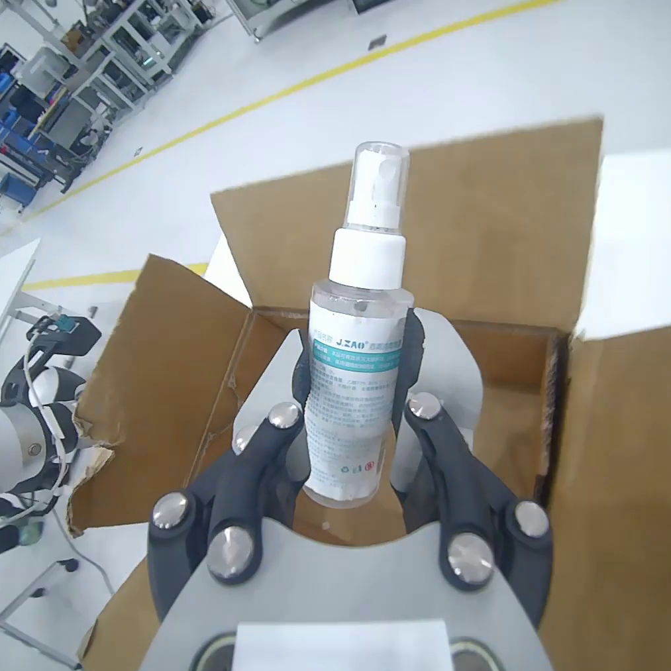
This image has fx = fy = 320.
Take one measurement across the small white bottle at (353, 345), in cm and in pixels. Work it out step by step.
Actual size ≈ 14.3 cm
Edge pixels: (324, 504), (391, 144)
Apparent size = √((391 − 324)² + (504 − 144)²) = 366 px
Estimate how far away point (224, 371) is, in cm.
32.8
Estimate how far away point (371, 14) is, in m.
2.036
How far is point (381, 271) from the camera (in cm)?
11.0
